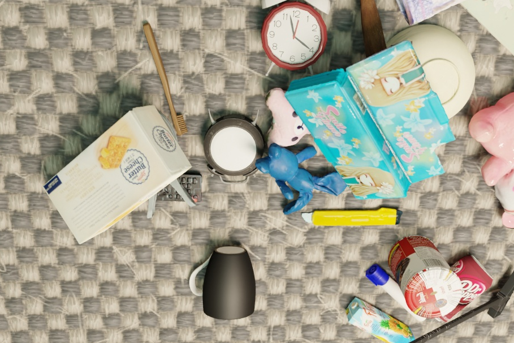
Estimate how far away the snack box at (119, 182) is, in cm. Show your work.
Endpoints: (54, 206), (181, 147)
Actual span: about 19.9 cm
Span in pixels = sqrt((181 - 54)^2 + (206 - 147)^2) = 140 px
Focal length: about 520 px
Distance from the camera = focal length * actual span / span in pixels = 520 * 19.9 / 140 = 73.9 cm
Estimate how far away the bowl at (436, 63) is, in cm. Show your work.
Endpoints: (399, 31), (464, 106)
Actual span: about 14.3 cm
Span in pixels = sqrt((464 - 399)^2 + (106 - 31)^2) = 99 px
Distance from the camera = focal length * actual span / span in pixels = 520 * 14.3 / 99 = 75.1 cm
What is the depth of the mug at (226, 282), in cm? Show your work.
Endpoints: (224, 246), (224, 320)
Actual span: about 12.0 cm
Span in pixels = 320 - 246 = 74 px
Distance from the camera = focal length * actual span / span in pixels = 520 * 12.0 / 74 = 84.3 cm
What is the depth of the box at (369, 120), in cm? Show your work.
Endpoints: (338, 69), (402, 197)
Actual span: about 19.8 cm
Span in pixels = sqrt((402 - 338)^2 + (197 - 69)^2) = 143 px
Distance from the camera = focal length * actual span / span in pixels = 520 * 19.8 / 143 = 72.0 cm
